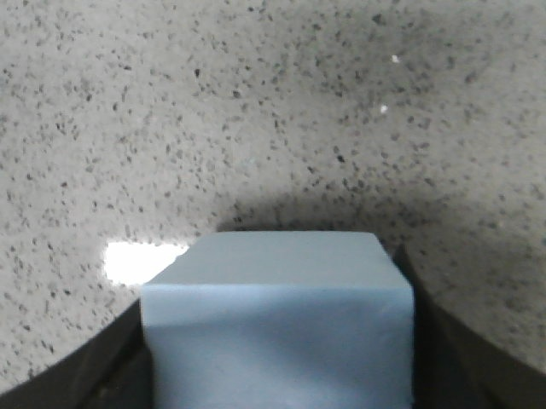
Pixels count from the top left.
- point (316, 236) depth: 0.14 m.
- point (475, 134) depth (from camera): 0.15 m.
- viewer distance to point (334, 22): 0.15 m.
- depth of point (42, 50): 0.16 m.
- measured depth of point (51, 313): 0.16 m.
- point (542, 95) camera distance: 0.15 m.
- distance camera to point (324, 386): 0.09 m.
